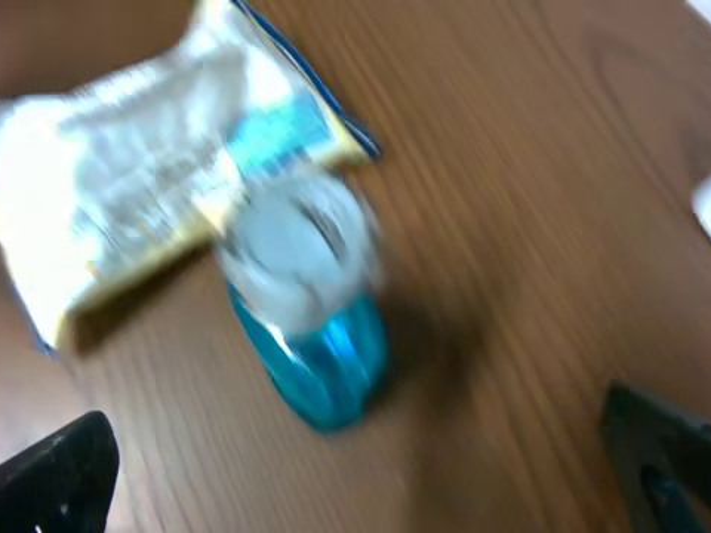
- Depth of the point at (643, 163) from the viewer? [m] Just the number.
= 0.330
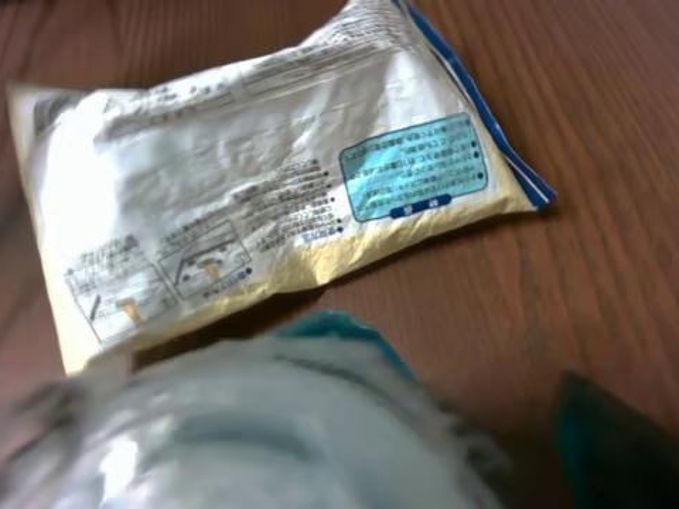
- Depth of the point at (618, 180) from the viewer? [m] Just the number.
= 0.212
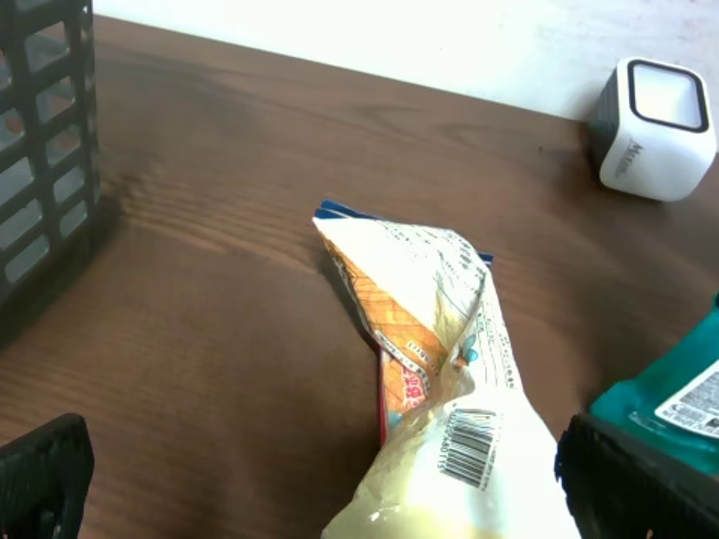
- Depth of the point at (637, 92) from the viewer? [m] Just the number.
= 0.464
